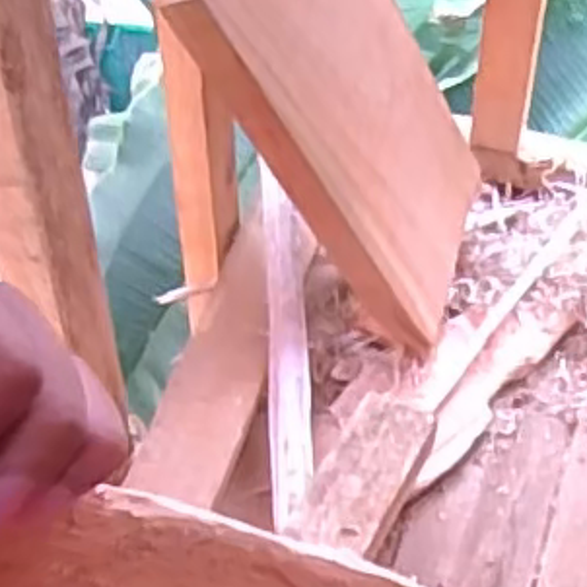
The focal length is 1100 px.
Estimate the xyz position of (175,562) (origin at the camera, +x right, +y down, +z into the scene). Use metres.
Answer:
(-0.029, 0.067, 0.278)

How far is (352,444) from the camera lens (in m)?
0.699

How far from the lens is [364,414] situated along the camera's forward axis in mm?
719

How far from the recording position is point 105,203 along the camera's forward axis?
2037mm

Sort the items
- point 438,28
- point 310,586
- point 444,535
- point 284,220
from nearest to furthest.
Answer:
1. point 310,586
2. point 444,535
3. point 284,220
4. point 438,28

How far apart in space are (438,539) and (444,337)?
0.571ft

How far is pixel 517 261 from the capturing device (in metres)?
0.900

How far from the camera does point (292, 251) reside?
0.813 meters

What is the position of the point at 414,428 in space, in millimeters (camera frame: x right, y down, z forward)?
(79, 88, 713)

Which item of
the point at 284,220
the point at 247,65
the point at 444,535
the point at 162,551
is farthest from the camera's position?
the point at 284,220

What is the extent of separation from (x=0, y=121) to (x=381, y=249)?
31.2 centimetres

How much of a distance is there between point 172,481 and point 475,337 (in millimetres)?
275

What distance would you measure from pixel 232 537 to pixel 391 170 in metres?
0.534

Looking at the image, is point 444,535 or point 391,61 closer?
point 444,535

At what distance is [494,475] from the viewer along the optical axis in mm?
768

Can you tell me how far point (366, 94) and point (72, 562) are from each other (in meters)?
0.588

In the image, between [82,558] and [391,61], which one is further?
[391,61]

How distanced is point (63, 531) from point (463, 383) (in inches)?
23.79

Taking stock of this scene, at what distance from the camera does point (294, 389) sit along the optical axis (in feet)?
2.436

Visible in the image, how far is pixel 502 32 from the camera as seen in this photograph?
0.910m

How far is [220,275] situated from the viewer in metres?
0.847

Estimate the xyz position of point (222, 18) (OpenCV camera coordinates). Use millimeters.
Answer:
(-40, -156, 638)

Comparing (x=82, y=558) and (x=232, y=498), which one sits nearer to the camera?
(x=82, y=558)
